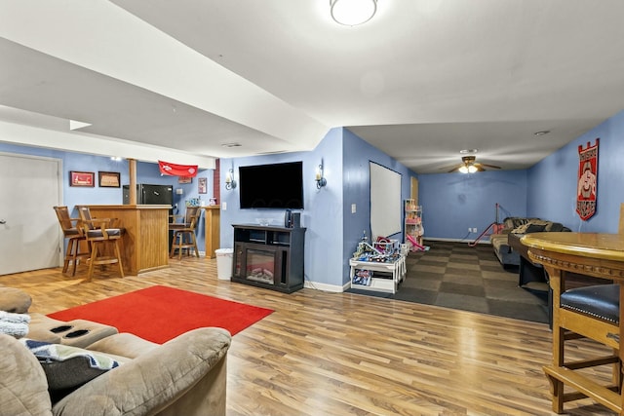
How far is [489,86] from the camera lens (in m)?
2.54

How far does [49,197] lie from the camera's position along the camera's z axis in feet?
17.7

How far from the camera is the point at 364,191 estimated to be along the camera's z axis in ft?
15.5

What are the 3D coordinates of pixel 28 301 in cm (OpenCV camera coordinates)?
(-187, 62, 192)

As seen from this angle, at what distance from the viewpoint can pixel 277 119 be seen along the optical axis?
3375mm

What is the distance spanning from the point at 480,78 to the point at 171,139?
380 centimetres

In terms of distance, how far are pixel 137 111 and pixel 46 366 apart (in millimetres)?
2604

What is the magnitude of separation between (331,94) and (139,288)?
3.65m

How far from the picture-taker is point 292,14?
161 centimetres

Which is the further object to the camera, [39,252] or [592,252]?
[39,252]

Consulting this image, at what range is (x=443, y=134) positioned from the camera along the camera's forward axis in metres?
4.29

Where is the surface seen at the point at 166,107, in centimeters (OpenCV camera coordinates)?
(-136, -93, 271)

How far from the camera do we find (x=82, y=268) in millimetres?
5383

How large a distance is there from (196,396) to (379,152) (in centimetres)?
499

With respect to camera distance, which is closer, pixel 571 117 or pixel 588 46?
pixel 588 46

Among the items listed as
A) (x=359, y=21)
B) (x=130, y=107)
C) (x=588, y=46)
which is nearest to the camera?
(x=359, y=21)

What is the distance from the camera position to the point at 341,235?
3959 millimetres

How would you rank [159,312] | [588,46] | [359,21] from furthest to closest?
[159,312]
[588,46]
[359,21]

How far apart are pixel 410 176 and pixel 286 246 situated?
541cm

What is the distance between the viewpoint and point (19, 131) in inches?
170

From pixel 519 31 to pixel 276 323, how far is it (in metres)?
2.98

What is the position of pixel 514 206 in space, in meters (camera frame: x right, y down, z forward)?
(5.72, -0.06, 8.23)

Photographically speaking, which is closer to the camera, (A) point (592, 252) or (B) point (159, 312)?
(A) point (592, 252)
